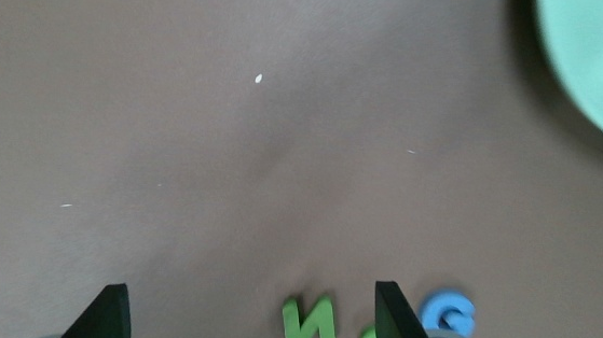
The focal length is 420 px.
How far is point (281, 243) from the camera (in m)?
0.247
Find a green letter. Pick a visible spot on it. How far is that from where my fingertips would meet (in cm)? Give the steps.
Where the fingertips would meet: pixel (252, 290), depth ≈ 16.4 cm
Green letter: pixel (300, 333), depth ≈ 24.9 cm
Forward = object depth - fingertip depth = 24.9 - 16.4 = 8.5 cm
Right of the fingertips ≈ 2.3 cm
Down from the fingertips ≈ 5.7 cm
Total distance = √(forward² + right² + down²) = √(8.5² + 2.3² + 5.7²) = 10.5 cm
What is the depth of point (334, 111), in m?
0.240
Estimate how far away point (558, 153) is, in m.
0.244
